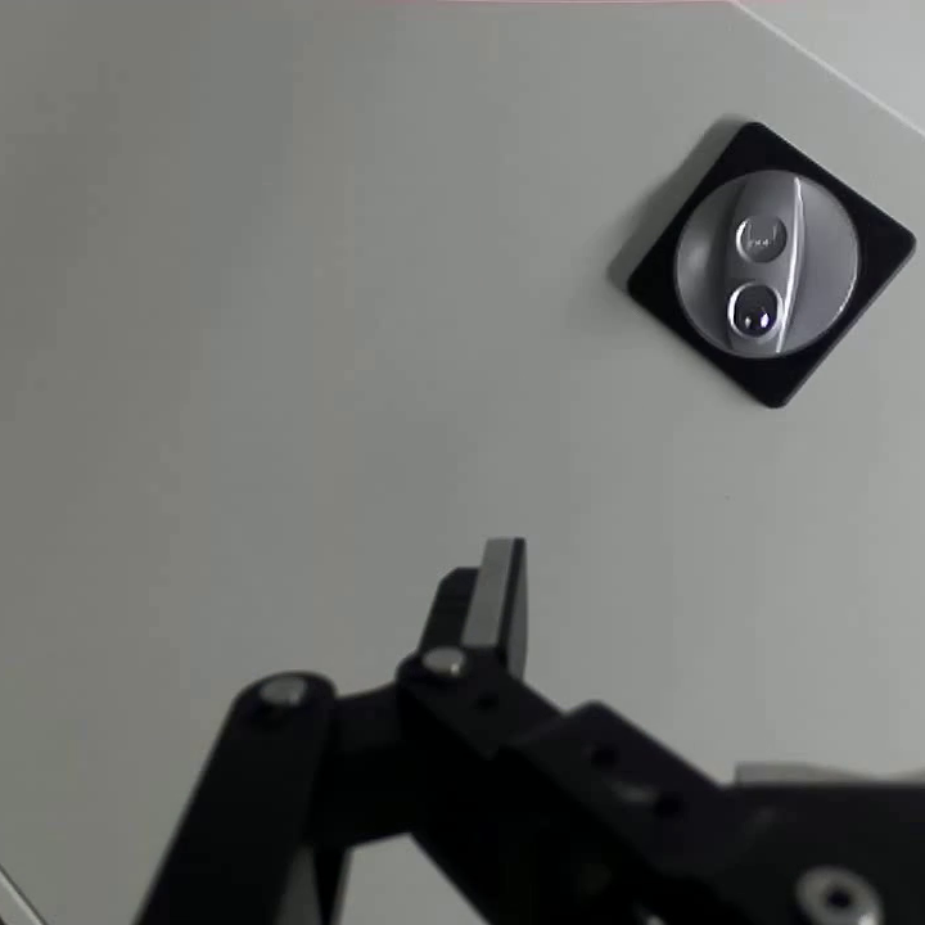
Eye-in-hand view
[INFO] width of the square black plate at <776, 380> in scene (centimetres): 10
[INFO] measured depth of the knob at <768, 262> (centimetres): 37
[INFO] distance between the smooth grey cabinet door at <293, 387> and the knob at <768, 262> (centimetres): 25
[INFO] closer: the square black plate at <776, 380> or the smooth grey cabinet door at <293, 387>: square black plate
